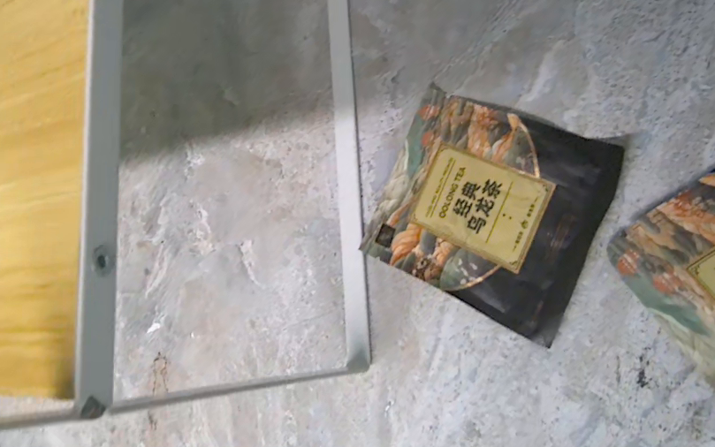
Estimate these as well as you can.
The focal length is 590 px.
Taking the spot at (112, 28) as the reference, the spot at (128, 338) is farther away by 7.5 in.
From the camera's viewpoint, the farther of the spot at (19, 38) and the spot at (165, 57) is the spot at (165, 57).
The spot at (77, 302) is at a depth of 5.8 in.
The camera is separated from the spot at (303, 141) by 12.2 in.
